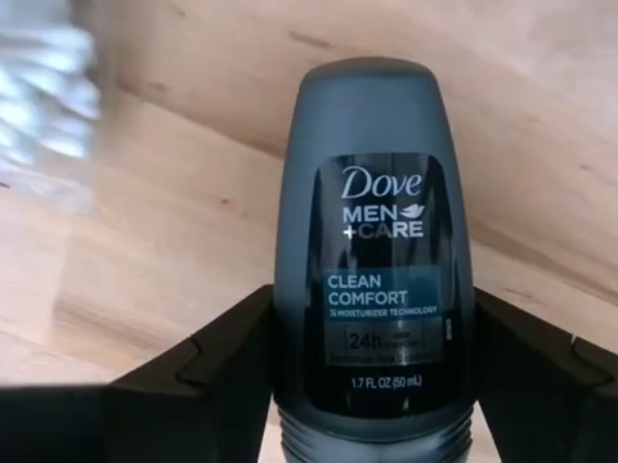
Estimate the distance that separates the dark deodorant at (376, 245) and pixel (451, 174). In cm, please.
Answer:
2.2 cm
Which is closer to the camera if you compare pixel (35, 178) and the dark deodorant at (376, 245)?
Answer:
The dark deodorant at (376, 245)
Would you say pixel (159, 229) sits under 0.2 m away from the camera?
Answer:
Yes
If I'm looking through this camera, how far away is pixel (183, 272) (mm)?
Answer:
132 mm
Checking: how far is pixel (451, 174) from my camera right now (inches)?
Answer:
3.3 in
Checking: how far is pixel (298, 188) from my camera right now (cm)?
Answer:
8.6 cm
